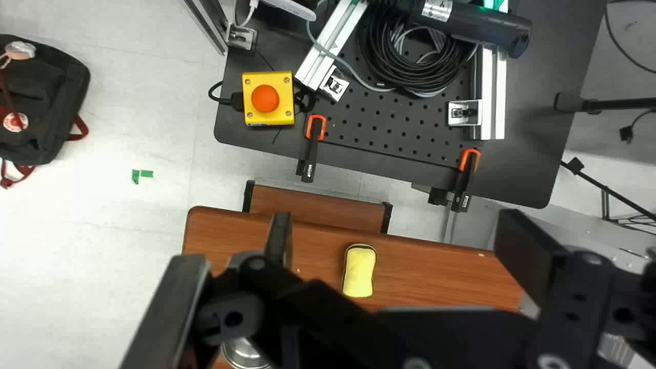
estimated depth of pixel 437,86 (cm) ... 58.5
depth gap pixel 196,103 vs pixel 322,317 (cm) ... 120.6
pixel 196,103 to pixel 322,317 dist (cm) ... 132.5
